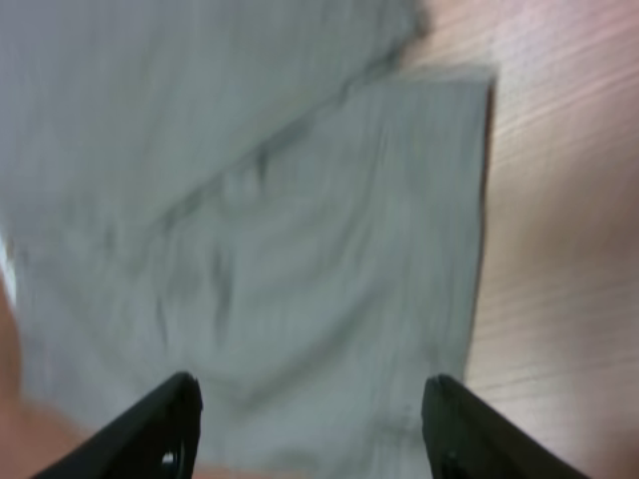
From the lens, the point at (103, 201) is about 39 centimeters away.
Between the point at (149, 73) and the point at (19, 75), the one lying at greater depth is the point at (19, 75).
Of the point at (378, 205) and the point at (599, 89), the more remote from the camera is the point at (378, 205).
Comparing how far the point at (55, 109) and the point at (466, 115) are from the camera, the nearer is the point at (466, 115).
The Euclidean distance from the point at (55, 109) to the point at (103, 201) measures 10 centimeters.
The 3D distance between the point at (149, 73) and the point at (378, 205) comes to 21 centimeters.
